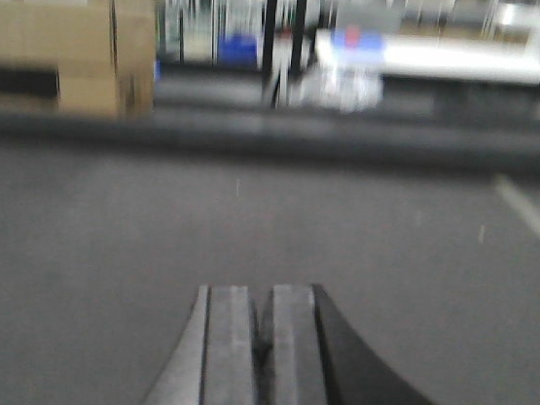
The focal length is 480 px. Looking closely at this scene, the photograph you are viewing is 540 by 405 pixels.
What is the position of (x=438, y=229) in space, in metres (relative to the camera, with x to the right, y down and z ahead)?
(0.266, 0.042, 0.772)

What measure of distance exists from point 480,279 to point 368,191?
0.930ft

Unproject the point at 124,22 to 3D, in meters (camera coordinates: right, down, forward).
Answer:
(-0.275, -0.338, 0.896)

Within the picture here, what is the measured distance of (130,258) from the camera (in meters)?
0.670

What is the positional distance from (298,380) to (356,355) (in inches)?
0.45

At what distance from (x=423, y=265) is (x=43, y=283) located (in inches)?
20.10

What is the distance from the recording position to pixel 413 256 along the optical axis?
0.706 m

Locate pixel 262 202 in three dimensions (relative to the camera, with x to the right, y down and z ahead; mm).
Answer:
(-14, 1, 833)

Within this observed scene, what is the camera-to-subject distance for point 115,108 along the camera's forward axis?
94.0 centimetres

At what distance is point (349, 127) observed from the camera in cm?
100.9

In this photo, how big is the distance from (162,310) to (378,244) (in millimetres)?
338

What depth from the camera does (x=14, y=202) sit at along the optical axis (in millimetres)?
815

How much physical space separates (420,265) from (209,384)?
0.645 m

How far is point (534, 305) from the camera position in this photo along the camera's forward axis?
61.7 centimetres

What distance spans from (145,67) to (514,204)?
0.770m

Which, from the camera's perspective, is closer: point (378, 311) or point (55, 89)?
point (378, 311)

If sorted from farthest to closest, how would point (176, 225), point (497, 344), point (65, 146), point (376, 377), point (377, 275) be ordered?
point (65, 146) → point (176, 225) → point (377, 275) → point (497, 344) → point (376, 377)

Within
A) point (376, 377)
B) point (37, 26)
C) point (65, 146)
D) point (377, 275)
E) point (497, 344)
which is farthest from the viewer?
point (65, 146)

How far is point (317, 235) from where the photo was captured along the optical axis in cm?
74.8

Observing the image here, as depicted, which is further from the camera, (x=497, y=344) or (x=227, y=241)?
(x=227, y=241)

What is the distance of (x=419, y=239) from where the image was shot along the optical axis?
75.0cm

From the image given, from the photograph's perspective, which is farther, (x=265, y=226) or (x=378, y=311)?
(x=265, y=226)

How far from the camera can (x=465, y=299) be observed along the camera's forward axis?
623 millimetres
